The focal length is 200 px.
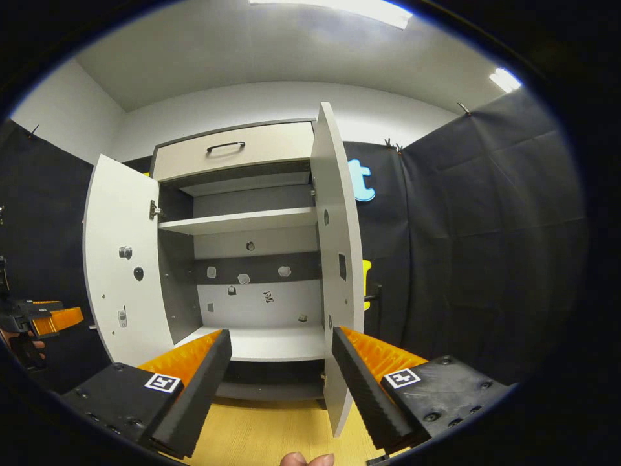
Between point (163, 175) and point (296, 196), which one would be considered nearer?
point (163, 175)

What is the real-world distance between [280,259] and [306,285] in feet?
0.43

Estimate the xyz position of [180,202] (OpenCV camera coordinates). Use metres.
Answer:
(-0.412, -0.122, 0.526)

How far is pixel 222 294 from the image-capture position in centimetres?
59.4

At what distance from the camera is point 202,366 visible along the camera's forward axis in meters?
0.07

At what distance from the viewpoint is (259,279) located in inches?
24.41

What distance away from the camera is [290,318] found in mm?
616

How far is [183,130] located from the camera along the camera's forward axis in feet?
2.91

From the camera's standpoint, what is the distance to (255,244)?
0.63m

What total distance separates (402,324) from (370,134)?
48.99 inches

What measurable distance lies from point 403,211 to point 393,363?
97.8 centimetres

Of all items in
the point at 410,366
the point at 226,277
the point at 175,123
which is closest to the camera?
the point at 410,366

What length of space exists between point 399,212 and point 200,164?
898 millimetres

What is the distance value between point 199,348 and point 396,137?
138.1 centimetres

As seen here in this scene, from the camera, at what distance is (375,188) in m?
0.93

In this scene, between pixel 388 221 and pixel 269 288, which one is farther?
pixel 388 221

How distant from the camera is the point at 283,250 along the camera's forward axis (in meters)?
0.64

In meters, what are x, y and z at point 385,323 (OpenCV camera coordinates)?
(0.426, 0.521, 0.873)

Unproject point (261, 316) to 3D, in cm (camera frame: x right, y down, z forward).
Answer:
(-16.1, 32.9, 60.8)

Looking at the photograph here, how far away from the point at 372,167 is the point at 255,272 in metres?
0.81

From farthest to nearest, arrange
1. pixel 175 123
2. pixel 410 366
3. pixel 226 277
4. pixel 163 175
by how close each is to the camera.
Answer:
1. pixel 175 123
2. pixel 226 277
3. pixel 163 175
4. pixel 410 366

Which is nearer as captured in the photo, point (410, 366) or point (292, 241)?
point (410, 366)

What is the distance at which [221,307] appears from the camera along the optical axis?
23.23 inches
